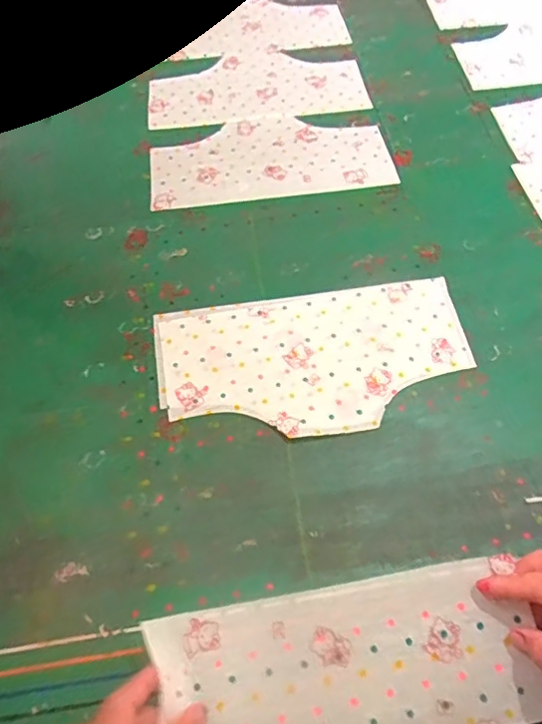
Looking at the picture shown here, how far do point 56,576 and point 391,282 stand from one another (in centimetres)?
46.3

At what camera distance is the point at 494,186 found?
728 millimetres

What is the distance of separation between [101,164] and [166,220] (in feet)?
0.502

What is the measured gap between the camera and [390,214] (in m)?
0.709

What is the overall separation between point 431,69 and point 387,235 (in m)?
0.371

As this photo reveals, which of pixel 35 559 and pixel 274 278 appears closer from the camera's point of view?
pixel 35 559

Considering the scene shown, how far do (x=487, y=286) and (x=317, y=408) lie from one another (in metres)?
0.257

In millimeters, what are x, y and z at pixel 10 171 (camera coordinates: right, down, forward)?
(-364, -266, 776)

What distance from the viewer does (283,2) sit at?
998mm

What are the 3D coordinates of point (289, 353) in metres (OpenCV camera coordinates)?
(0.020, -0.009, 0.604)

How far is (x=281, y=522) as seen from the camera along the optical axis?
0.507 meters

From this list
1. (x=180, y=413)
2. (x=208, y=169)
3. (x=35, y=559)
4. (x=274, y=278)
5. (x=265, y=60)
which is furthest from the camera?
(x=265, y=60)

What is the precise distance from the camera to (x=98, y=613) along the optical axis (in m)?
0.474

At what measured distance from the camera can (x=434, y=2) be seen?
99.5 centimetres

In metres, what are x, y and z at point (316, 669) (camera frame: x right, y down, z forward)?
(0.037, 0.248, 0.448)

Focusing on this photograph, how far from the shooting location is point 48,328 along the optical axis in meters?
0.627

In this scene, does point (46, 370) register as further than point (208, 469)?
Yes

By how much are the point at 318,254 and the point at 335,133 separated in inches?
9.18

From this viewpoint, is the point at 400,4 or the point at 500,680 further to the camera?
the point at 400,4

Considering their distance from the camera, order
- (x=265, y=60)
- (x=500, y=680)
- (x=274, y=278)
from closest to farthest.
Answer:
(x=500, y=680), (x=274, y=278), (x=265, y=60)

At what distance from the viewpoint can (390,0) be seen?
3.275 feet

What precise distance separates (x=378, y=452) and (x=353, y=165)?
1.387 ft

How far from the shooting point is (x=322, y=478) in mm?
526
